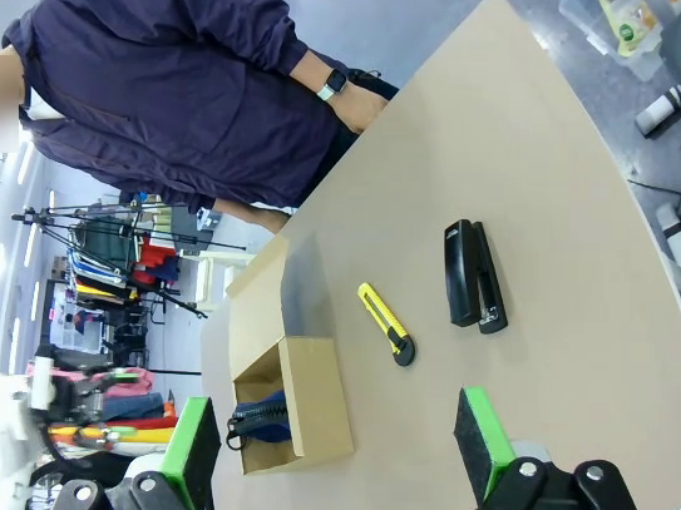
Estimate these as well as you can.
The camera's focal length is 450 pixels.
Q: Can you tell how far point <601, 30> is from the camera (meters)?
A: 1.066 m
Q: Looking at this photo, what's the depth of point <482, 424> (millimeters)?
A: 125 mm
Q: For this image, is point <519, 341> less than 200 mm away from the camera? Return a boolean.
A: false
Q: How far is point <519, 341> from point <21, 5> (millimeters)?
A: 5438 mm
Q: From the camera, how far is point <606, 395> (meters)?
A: 0.331 m
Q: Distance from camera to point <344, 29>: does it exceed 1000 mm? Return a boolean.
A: true
